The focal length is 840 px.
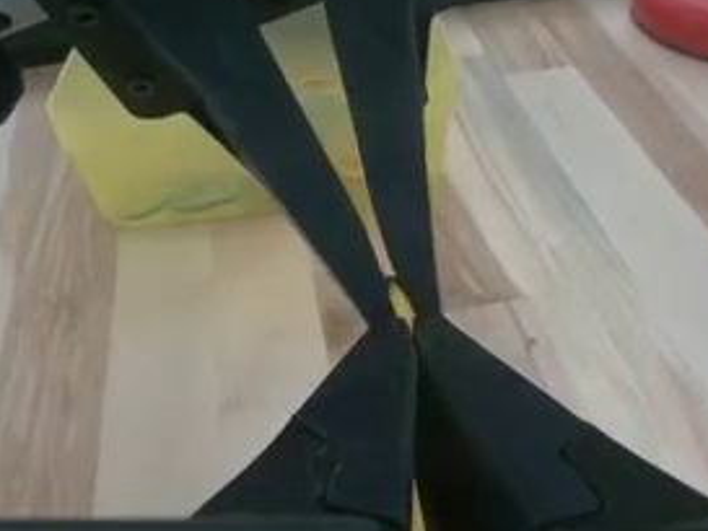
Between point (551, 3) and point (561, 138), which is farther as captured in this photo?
point (551, 3)

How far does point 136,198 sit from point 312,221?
29.2 cm

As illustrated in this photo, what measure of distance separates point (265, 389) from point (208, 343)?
0.118 ft

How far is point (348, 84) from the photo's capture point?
12.4 centimetres

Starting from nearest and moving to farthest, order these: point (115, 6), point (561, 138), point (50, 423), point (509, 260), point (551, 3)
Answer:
point (115, 6) → point (50, 423) → point (509, 260) → point (561, 138) → point (551, 3)

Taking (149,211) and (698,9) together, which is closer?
(149,211)

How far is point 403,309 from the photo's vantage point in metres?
0.123

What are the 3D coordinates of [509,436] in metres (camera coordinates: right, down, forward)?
(0.013, 0.015, 0.074)

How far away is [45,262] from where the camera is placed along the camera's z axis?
0.390 m

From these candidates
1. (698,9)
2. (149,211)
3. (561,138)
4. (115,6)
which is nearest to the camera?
(115,6)

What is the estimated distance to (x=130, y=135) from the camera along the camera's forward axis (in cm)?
37.3

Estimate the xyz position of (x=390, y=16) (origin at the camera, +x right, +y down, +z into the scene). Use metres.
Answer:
(0.005, -0.037, 0.124)

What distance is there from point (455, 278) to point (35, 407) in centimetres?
17.7

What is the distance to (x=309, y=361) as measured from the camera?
33.3 cm

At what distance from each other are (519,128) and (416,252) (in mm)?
348

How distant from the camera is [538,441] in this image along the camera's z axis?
0.073 meters

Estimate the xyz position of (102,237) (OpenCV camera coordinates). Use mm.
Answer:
(-121, -14, 403)

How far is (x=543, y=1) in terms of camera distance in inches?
22.44

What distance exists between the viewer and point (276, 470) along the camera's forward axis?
2.65 inches

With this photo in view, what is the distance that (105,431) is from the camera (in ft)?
1.028

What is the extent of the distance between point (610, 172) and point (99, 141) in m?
0.243

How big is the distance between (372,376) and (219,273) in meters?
0.297

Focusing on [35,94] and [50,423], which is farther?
[35,94]
